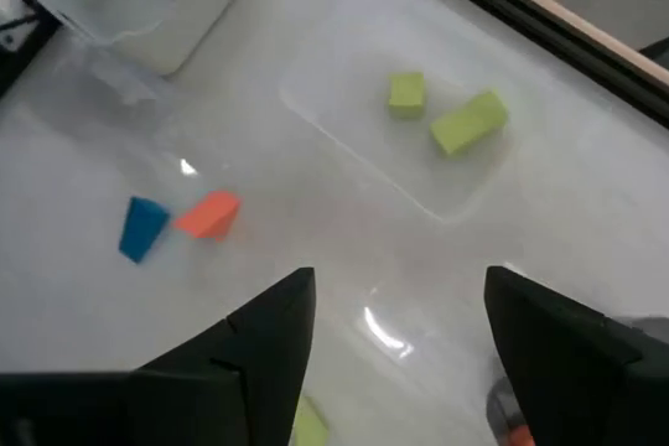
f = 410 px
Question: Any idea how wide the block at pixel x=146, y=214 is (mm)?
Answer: It measures about 33 millimeters.

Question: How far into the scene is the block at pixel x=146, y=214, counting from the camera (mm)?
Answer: I'd say 384 millimeters.

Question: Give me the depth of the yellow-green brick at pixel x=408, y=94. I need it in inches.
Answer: Close to 13.6 inches.

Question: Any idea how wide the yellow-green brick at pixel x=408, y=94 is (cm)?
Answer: That'd be about 2.8 centimeters.

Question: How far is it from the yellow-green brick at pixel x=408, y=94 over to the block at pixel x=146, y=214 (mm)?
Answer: Straight line: 269 millimeters.

